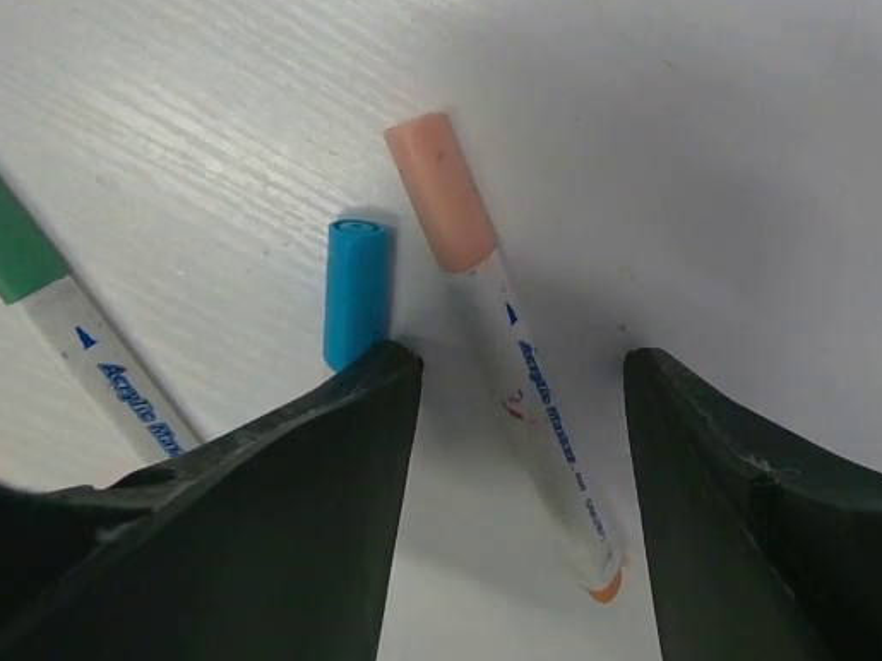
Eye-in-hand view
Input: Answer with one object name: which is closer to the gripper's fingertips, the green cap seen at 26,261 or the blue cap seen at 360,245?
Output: blue cap
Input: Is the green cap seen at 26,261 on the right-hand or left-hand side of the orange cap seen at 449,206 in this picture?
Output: left
